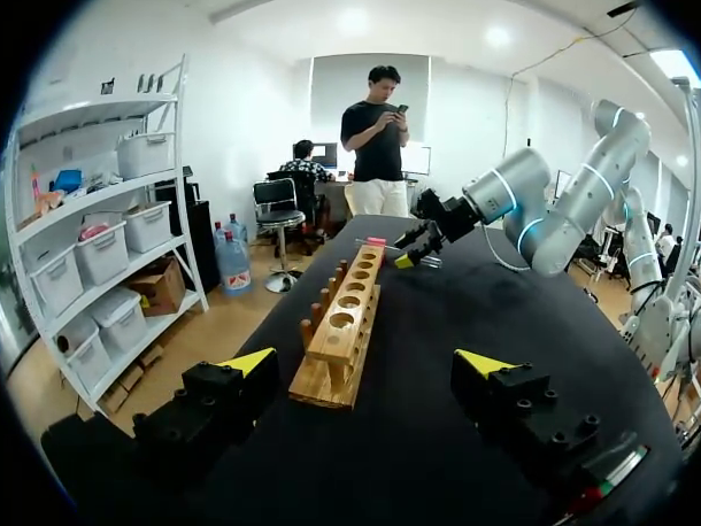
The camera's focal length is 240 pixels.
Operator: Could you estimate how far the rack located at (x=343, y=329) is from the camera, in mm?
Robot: Roughly 207 millimeters from the viewpoint.
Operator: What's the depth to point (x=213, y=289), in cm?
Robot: 177.6 centimeters from the camera.
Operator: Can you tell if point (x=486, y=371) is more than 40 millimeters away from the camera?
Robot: Yep
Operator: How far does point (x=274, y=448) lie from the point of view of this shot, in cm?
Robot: Estimated at 16.5 centimeters.
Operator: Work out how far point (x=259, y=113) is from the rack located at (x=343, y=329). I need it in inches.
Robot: Around 111.3 inches.
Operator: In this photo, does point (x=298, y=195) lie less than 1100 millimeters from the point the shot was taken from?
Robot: Nope
